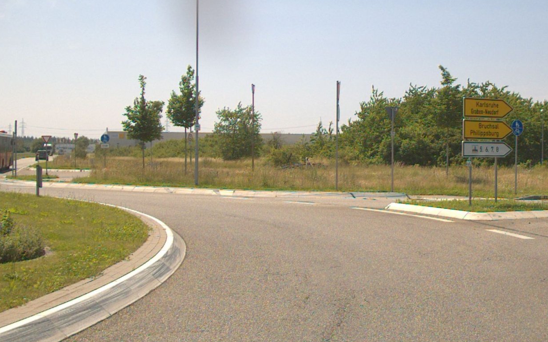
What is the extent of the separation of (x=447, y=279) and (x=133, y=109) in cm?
3706

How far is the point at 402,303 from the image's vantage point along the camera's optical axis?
7184mm

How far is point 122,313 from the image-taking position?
677 cm

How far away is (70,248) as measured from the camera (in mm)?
9210

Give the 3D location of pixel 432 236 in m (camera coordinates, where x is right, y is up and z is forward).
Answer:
(2.91, -1.15, 12.98)

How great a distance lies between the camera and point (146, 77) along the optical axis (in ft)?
144

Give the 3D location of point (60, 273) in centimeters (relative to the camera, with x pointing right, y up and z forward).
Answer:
(-221, -101, 772)

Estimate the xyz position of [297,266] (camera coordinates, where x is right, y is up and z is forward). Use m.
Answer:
(0.31, -1.20, 9.47)

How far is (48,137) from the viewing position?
46.9 meters

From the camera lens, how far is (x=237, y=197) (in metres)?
24.2

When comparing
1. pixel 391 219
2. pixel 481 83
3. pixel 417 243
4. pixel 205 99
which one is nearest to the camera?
pixel 417 243

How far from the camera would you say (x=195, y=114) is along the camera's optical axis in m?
35.2

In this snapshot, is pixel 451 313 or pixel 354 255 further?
pixel 354 255

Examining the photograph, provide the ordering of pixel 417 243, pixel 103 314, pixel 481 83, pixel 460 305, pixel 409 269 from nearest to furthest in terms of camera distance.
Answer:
pixel 103 314 < pixel 460 305 < pixel 409 269 < pixel 417 243 < pixel 481 83

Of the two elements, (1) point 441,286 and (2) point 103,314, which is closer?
(2) point 103,314

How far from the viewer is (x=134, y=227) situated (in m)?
11.6

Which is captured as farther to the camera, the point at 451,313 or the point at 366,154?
the point at 366,154

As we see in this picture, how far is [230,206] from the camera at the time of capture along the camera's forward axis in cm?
1956

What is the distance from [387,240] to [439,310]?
5363 mm

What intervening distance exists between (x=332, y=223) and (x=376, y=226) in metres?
1.03

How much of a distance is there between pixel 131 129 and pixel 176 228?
31.5m

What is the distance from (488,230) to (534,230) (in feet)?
3.34

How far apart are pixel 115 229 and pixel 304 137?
67124 mm
